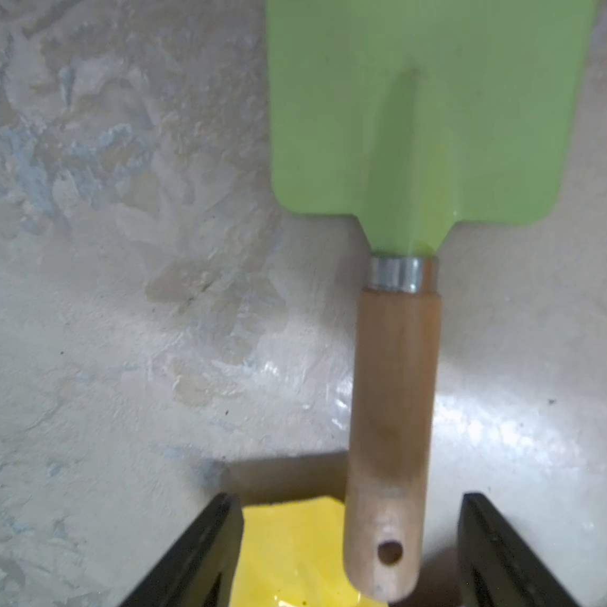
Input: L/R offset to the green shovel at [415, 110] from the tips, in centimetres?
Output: 1.6 cm right
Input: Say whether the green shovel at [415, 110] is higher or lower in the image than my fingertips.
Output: Higher
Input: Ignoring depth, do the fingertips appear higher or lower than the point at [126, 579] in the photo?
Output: Higher
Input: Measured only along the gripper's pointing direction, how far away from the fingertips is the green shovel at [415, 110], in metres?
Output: Approximately 0.039 m
